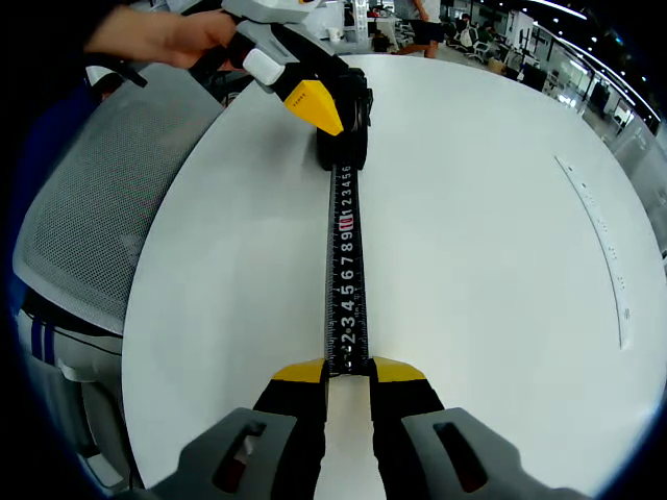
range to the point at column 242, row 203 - 19.4 centimetres
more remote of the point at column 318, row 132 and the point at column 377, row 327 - The point at column 318, row 132
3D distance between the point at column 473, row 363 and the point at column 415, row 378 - 6.9 centimetres
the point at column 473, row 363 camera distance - 11.7 centimetres
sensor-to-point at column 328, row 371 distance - 10.3 centimetres
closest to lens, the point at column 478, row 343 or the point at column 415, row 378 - The point at column 415, row 378
